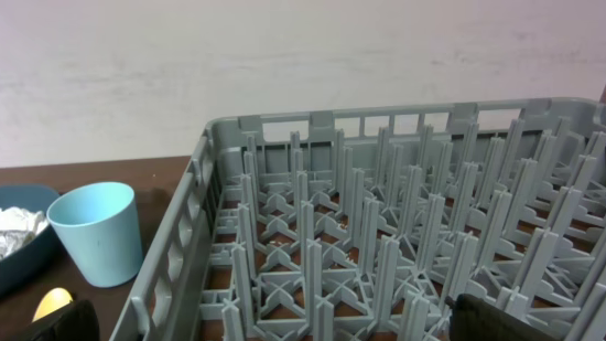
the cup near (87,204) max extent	9.9 cm
